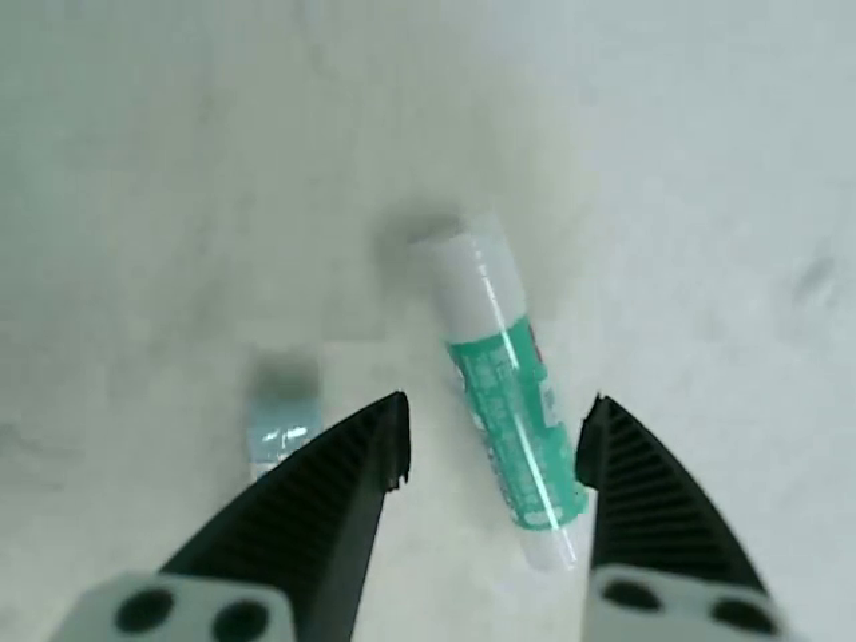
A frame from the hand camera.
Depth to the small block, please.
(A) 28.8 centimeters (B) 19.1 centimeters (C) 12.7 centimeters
(C)
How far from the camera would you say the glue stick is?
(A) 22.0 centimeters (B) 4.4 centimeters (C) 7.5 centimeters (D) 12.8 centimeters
(D)
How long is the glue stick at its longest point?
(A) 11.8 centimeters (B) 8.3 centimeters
(B)
